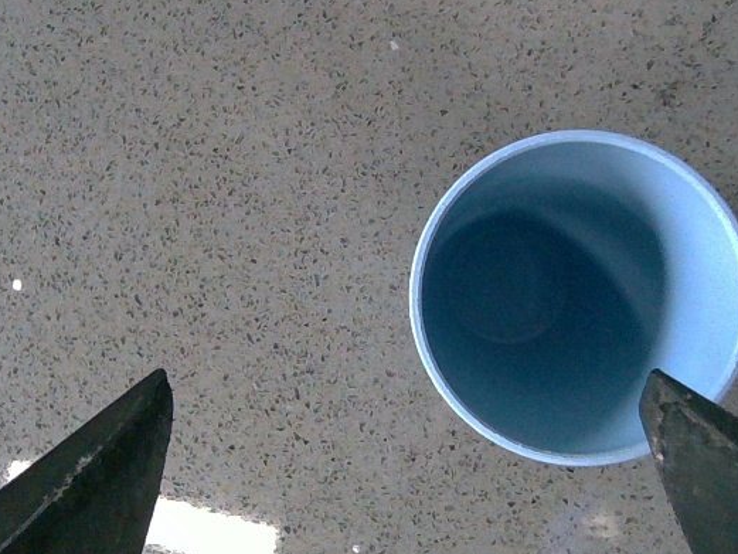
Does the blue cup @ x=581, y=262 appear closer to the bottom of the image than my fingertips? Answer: No.
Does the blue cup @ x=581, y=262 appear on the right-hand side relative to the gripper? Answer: yes
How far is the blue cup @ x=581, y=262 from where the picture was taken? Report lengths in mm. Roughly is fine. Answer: The camera is 228 mm from the blue cup @ x=581, y=262.
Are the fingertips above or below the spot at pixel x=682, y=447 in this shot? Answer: The fingertips appear above the spot at pixel x=682, y=447 in the shot.
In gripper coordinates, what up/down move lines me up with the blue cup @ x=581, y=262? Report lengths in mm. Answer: For the arm to point straight at the blue cup @ x=581, y=262, its up/down shift in the tool frame is 41 mm down.
